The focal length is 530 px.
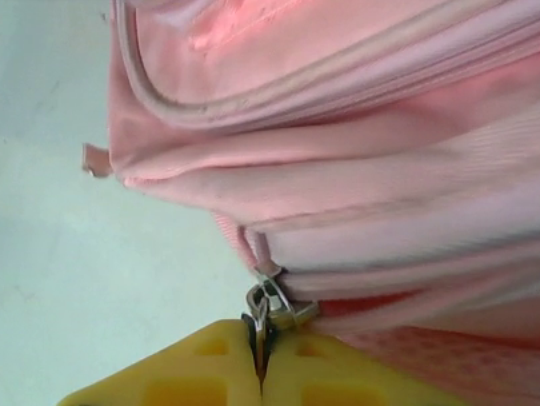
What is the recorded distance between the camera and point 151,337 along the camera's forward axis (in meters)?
0.254

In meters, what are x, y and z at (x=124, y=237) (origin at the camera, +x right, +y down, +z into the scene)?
(-0.076, 0.018, 0.276)

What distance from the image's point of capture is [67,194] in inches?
12.24

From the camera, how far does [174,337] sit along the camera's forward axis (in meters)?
0.246

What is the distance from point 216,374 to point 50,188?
0.282 meters

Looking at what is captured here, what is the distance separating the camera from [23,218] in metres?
0.333

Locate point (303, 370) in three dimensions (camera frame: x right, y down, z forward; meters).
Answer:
(0.005, 0.023, 0.075)

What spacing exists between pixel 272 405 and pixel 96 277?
0.237m

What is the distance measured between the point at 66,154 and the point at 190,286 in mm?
134

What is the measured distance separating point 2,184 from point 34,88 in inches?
2.75

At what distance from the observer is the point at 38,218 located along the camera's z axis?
32.4 centimetres

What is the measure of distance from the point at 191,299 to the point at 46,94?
0.631 ft

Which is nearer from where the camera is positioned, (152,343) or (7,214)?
(152,343)

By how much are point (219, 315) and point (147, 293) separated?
0.047 m

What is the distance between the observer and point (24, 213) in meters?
0.333

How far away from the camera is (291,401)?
0.224 ft

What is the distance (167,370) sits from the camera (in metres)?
0.075

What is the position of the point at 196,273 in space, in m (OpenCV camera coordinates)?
(-0.034, 0.032, 0.245)

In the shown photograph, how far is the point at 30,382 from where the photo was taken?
301 mm
